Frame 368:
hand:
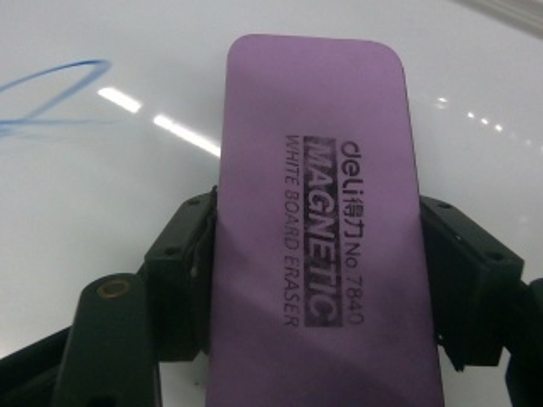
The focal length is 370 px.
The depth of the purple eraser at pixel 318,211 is 79 millimetres.
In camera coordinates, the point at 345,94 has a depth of 86 millimetres.
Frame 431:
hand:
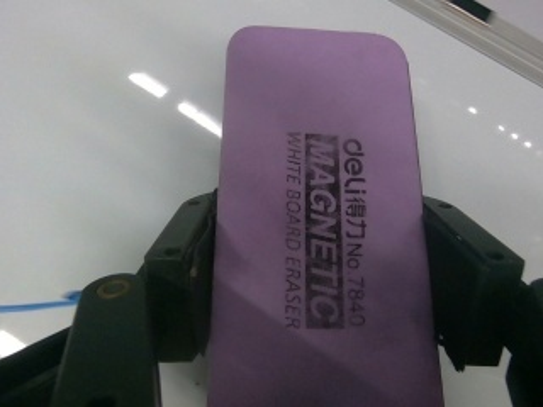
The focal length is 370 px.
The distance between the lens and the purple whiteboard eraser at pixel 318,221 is 78 millimetres.
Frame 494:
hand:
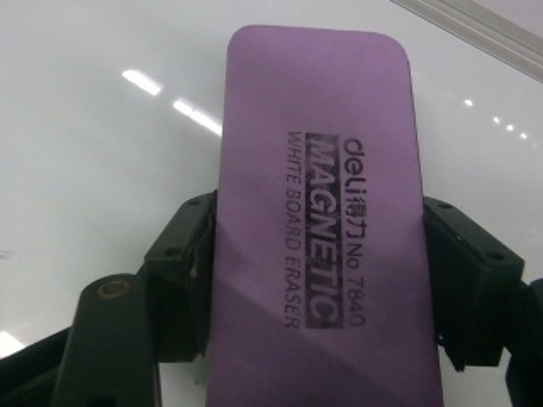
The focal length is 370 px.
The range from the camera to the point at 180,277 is 64 millimetres.
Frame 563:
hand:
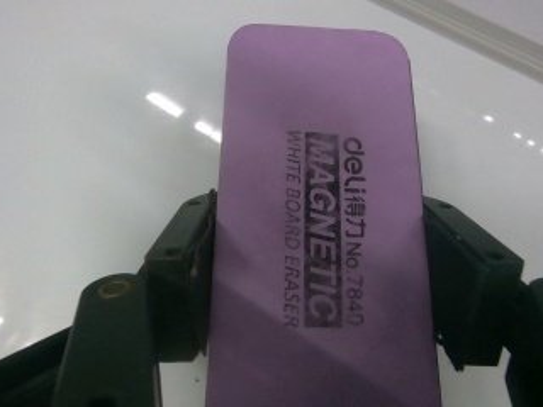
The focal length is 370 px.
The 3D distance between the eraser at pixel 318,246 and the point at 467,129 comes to 107 millimetres.
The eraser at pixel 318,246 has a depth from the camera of 76 millimetres.
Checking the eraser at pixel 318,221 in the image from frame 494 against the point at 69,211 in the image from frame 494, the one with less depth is the eraser at pixel 318,221 in the image from frame 494.
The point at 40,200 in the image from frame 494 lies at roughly 112 millimetres from the camera.
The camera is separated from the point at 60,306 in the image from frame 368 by 106 millimetres.
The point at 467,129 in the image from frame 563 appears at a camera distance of 148 millimetres.
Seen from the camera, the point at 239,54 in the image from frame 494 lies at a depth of 87 millimetres.
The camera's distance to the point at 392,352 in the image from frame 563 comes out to 72 millimetres.
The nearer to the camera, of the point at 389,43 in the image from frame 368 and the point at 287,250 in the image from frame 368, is the point at 287,250 in the image from frame 368.
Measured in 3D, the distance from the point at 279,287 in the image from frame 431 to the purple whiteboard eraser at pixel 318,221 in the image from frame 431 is 16 millimetres.
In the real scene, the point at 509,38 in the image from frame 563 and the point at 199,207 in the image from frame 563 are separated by 167 millimetres, point to point.
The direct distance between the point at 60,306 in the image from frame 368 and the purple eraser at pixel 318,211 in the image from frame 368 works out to 80 millimetres.
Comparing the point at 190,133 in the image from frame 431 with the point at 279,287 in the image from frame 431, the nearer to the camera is the point at 279,287 in the image from frame 431.
